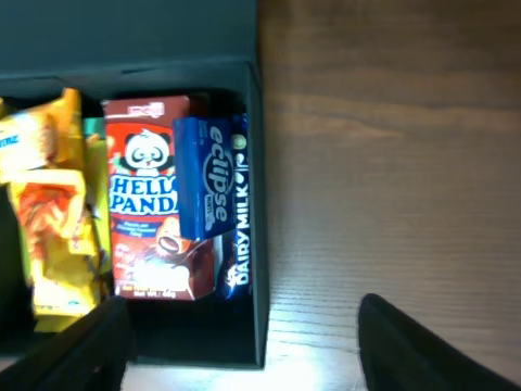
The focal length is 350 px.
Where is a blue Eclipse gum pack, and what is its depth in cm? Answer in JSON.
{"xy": [204, 164], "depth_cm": 21.7}
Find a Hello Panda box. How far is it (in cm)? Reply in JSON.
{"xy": [163, 264], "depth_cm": 24.4}
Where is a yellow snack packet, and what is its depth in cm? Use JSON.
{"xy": [36, 140], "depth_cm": 23.0}
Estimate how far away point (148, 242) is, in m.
0.243
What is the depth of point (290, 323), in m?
0.286
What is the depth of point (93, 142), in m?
0.258
